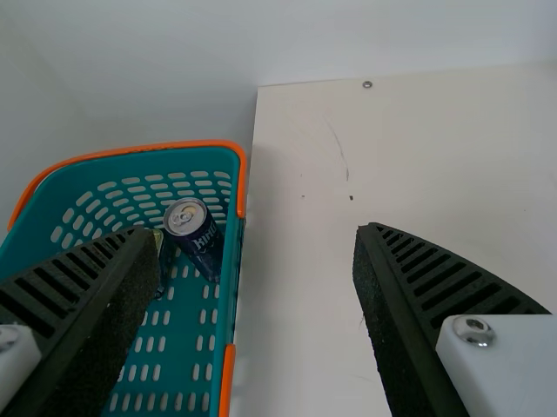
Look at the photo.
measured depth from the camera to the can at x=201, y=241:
0.41 m
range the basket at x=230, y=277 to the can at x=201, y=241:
0.12 m
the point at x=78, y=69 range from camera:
0.53 m
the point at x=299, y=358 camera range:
0.32 m
